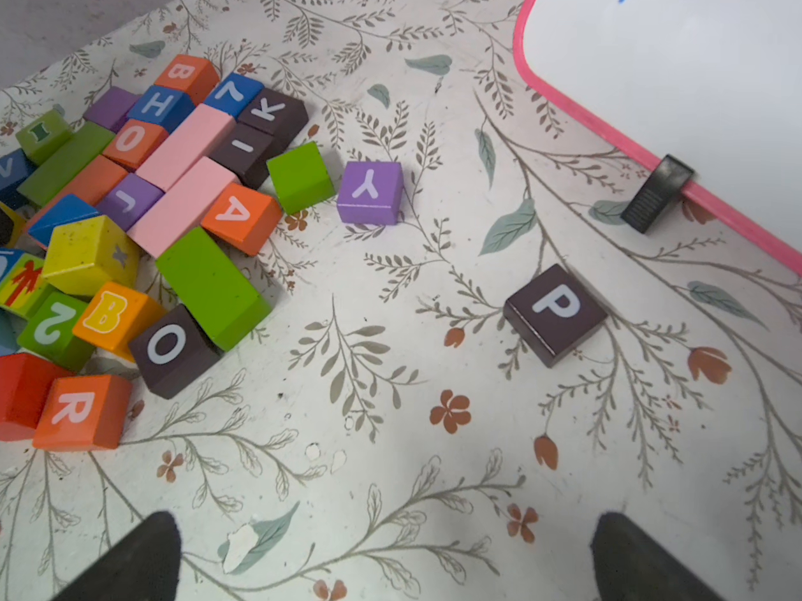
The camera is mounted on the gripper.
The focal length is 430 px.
1. Does the green block seen at x=221, y=297 lie within pixel columns width / 2 to width?
no
2. If every pixel's x were replaced by width minus x, which side would the green block seen at x=221, y=297 land on, right or left?
right
3. Turn this photo upside down. Is the pink bar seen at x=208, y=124 then to the right or left of the gripper?
right
4. Tapping the pink bar on its left edge sends it which way, toward the centre or away from the centre of the image?
toward the centre
5. Taking the top-left corner as the origin, which would have the minimum y pixel coordinate, the pink bar or the green block seen at x=221, y=297?
the pink bar
